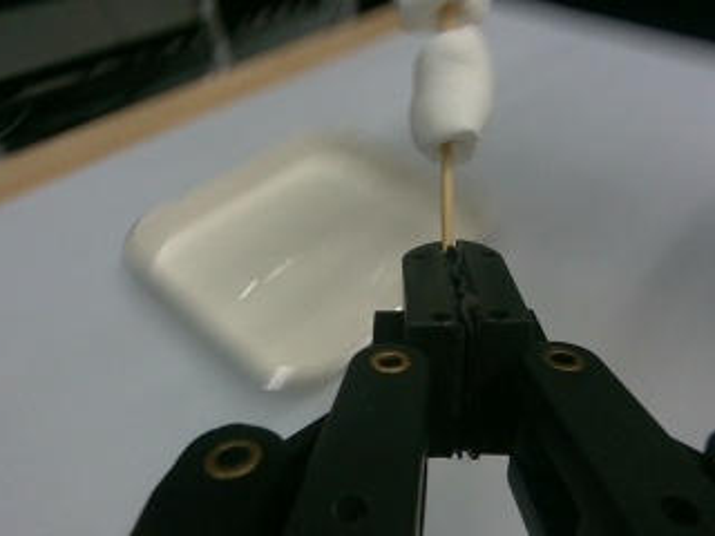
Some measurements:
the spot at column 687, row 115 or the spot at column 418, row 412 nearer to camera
the spot at column 418, row 412
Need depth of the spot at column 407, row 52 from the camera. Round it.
approx. 18 in
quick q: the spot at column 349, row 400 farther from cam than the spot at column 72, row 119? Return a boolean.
false
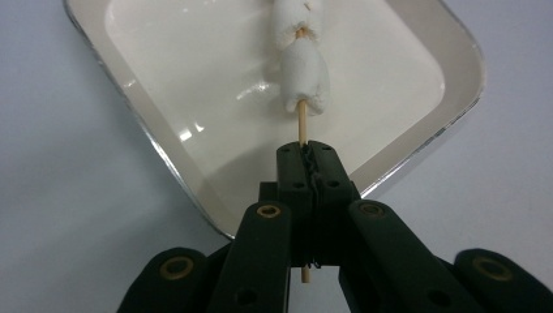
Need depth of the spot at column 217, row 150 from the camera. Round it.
approx. 5 in
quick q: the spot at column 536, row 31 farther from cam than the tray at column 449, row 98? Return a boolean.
true
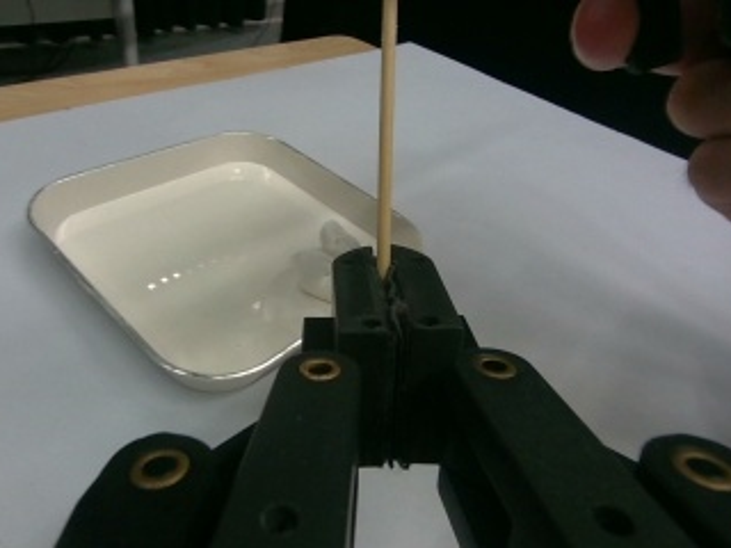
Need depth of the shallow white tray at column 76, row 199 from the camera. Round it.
approx. 10 in
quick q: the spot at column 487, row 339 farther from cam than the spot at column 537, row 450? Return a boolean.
true
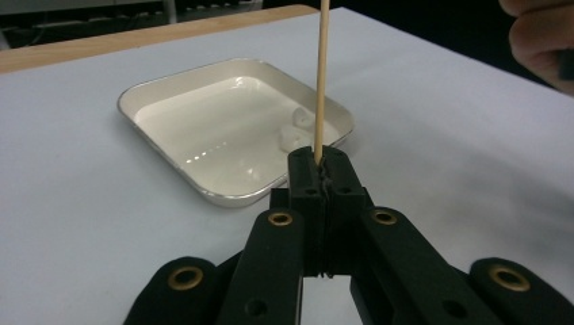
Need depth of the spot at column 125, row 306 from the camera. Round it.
approx. 6 in
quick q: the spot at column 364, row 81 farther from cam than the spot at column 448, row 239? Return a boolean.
true
